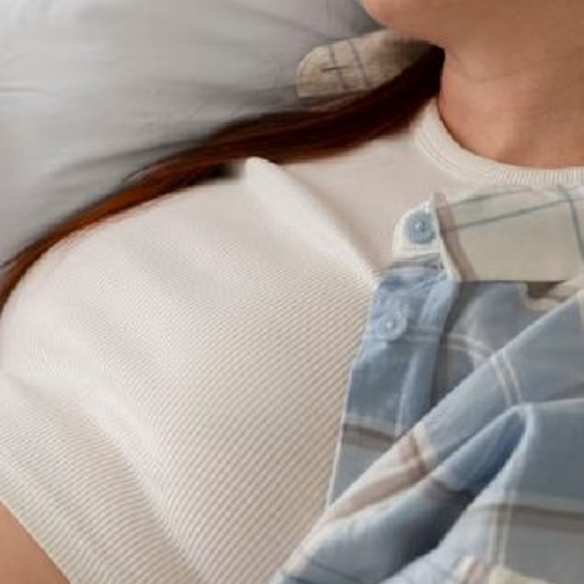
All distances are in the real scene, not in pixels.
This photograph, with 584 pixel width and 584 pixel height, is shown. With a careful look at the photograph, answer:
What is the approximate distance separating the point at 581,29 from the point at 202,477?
36 cm

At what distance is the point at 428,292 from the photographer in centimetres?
117

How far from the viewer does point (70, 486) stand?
3.90 ft

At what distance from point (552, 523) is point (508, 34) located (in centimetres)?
33

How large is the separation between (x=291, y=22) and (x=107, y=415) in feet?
1.01

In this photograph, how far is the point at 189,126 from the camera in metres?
1.36

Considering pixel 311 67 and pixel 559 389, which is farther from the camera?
pixel 311 67

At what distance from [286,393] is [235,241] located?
12cm

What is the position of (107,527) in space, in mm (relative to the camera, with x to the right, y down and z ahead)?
(-106, 135, 1171)

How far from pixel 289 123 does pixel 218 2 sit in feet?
0.31

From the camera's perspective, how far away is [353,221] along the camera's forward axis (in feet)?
4.16

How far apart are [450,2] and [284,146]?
0.61ft

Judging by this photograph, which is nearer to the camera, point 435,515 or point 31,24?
point 435,515

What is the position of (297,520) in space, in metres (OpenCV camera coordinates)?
(0.00, 0.13, 1.17)

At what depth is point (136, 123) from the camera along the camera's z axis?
1339mm

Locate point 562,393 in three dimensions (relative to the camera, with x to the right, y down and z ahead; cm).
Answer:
(15, 5, 111)

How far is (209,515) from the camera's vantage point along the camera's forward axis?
1.16 m

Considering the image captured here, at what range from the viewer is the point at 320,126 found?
1.34 metres

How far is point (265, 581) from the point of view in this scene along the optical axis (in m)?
1.17

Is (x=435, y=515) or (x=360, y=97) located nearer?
(x=435, y=515)

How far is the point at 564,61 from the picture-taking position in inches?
49.0
